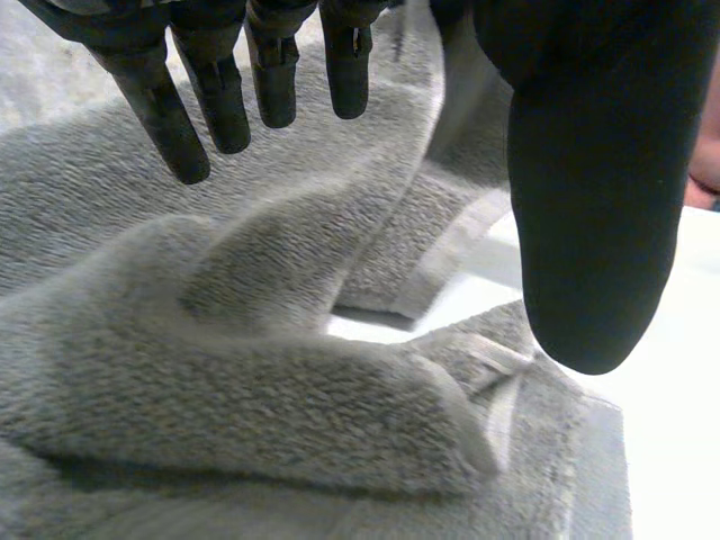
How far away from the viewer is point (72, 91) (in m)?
0.622

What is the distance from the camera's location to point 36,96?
0.600 metres

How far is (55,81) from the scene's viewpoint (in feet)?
1.991

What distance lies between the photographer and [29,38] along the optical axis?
22.70 inches

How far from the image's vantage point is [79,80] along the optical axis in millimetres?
623

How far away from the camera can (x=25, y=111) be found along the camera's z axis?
23.56 inches
